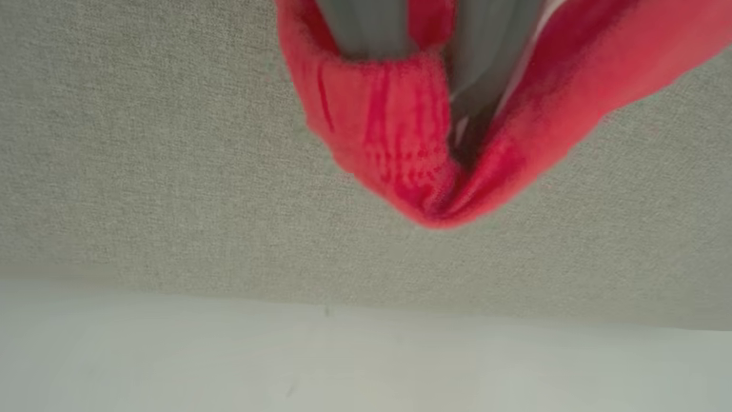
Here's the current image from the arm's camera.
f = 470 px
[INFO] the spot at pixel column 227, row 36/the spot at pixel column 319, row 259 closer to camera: the spot at pixel column 227, row 36
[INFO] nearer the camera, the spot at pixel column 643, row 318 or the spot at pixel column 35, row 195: the spot at pixel column 35, row 195
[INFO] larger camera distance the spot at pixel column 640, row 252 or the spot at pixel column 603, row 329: the spot at pixel column 603, row 329
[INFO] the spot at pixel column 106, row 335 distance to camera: 43.9 cm
